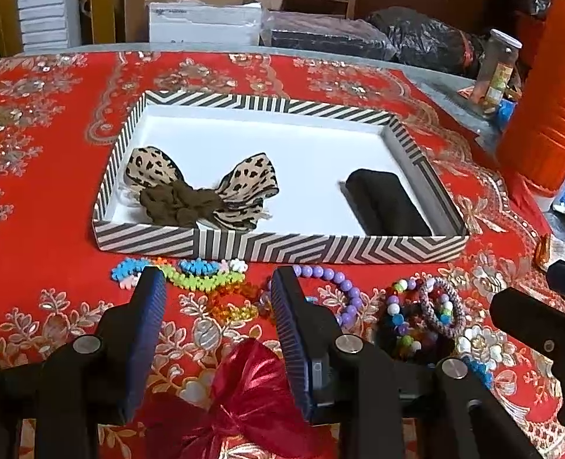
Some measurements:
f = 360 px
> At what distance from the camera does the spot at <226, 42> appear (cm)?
72.4 cm.
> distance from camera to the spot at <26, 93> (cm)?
42.2 cm.
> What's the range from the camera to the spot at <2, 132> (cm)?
34.8 cm.
